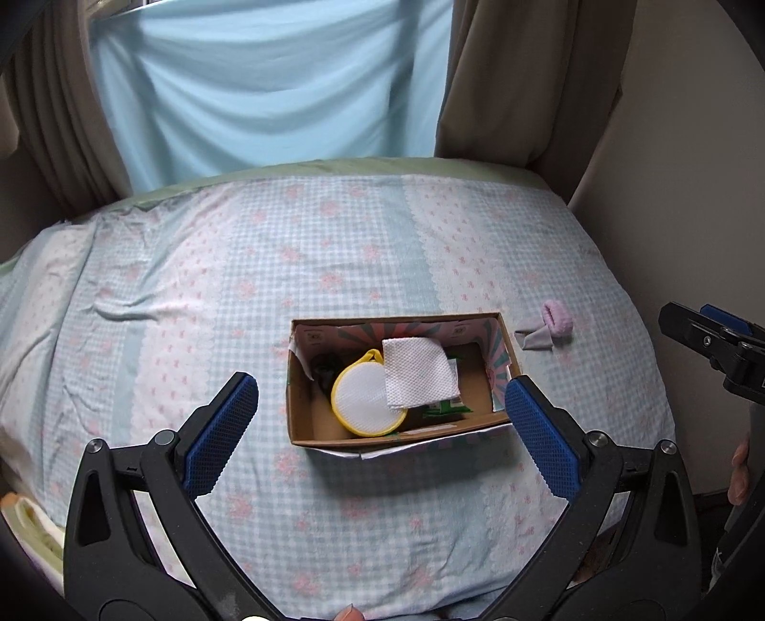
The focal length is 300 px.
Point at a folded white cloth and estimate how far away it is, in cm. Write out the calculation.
Position in the image: (419, 373)
Endpoints: (418, 337), (423, 405)
Span in the image = √((423 − 418)² + (405 − 337)²) = 68 px
Actual span ≈ 9.8 cm
Depth = focal length × actual span / span in the image = 300 × 9.8 / 68 = 43.2 cm
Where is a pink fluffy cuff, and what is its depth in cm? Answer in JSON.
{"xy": [550, 327], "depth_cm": 51.6}
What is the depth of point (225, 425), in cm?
8.3
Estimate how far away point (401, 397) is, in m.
0.386
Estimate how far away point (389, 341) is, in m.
0.408
